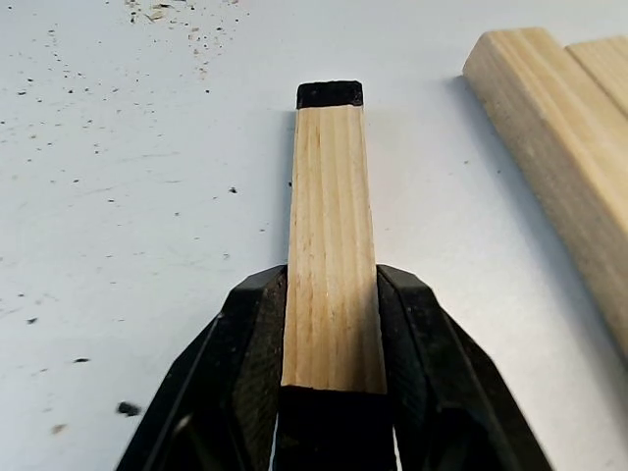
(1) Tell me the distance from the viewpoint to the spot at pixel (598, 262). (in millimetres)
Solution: 99 millimetres.
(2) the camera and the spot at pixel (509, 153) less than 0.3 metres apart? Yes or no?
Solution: Yes.
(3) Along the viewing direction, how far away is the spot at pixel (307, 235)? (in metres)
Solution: 0.099 metres.
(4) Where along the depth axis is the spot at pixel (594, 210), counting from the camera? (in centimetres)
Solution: 9.9 centimetres.
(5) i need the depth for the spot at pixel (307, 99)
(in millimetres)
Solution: 126 millimetres.
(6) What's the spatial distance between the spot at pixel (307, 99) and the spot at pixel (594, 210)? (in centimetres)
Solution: 11.2 centimetres.
